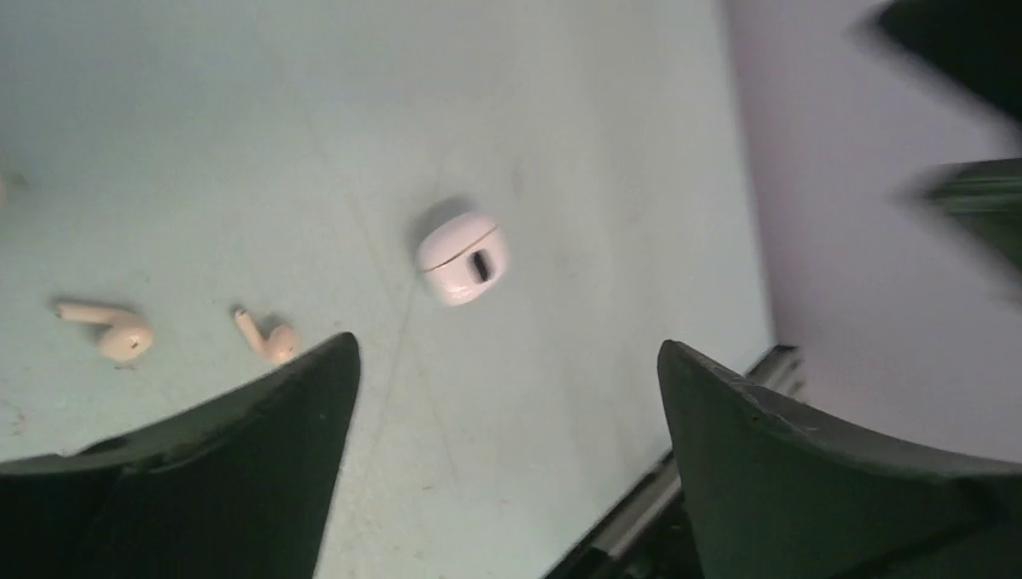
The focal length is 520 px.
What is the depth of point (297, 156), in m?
0.250
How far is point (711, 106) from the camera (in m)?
0.500
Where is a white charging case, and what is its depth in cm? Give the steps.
Pixel: (463, 252)
Edge pixels: (429, 282), (501, 232)
Span in the image = √((501 - 429)² + (282 - 232)²) = 88 px
Actual span ≈ 5.1 cm
Distance from the camera = focal length · actual span / span in the image = 520 · 5.1 / 88 = 30.1 cm
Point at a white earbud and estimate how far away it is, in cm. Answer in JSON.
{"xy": [125, 340], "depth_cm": 19.8}
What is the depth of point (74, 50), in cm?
19.6
